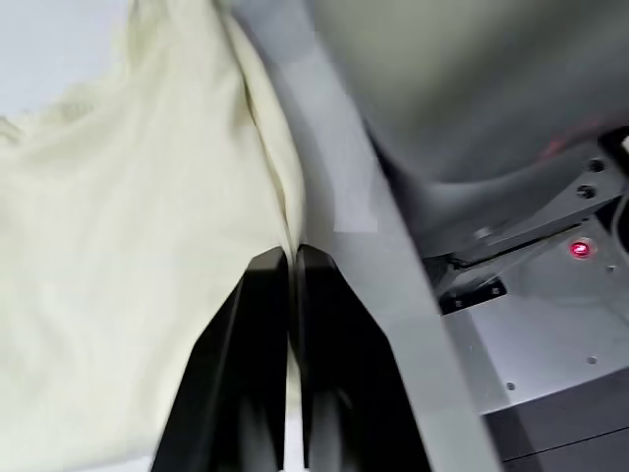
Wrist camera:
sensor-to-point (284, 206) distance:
11.1 centimetres
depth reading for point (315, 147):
12.4 centimetres
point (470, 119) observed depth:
8.8 centimetres
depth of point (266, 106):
13.1 centimetres
